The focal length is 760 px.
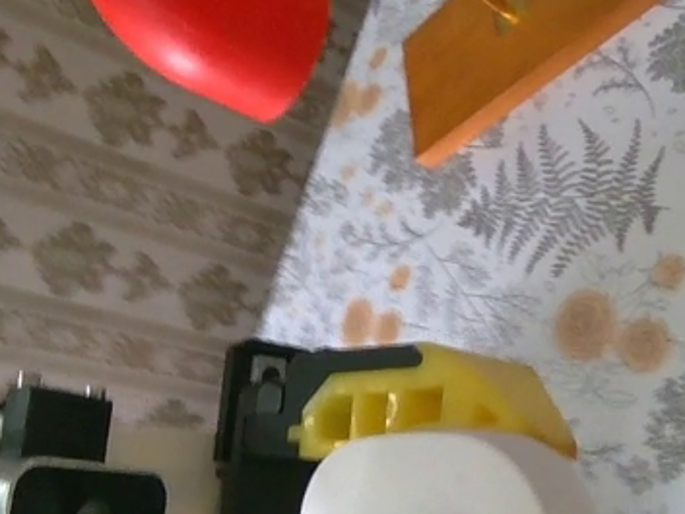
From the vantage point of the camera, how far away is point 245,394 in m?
0.199

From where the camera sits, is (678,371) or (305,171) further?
(305,171)

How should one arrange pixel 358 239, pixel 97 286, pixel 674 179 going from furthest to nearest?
pixel 97 286
pixel 358 239
pixel 674 179

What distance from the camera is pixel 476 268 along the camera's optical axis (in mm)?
495

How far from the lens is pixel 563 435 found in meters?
0.152

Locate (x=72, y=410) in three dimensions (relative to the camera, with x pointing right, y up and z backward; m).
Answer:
(-0.060, -0.034, -0.174)

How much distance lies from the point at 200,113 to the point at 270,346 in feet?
1.821

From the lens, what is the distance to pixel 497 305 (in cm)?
46.8

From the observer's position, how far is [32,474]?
0.494 ft

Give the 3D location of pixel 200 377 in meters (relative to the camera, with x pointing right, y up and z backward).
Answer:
(-0.141, -0.122, -0.778)

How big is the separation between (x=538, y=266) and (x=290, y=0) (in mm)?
207

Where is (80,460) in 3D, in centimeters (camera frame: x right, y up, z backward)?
(-5.5, -4.3, -16.2)

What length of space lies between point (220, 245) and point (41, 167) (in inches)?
6.93

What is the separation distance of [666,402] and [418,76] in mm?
323

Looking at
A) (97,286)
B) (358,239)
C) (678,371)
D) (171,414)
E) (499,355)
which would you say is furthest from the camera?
(171,414)

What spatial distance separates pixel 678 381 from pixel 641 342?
0.030 m

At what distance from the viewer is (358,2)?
79.6 cm

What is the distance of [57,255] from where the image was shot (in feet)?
2.273

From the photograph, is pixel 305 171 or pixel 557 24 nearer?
pixel 557 24

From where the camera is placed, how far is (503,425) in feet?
0.491

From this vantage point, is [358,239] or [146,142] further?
[146,142]

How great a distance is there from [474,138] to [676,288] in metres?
0.206

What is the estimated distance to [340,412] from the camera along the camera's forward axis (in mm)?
179
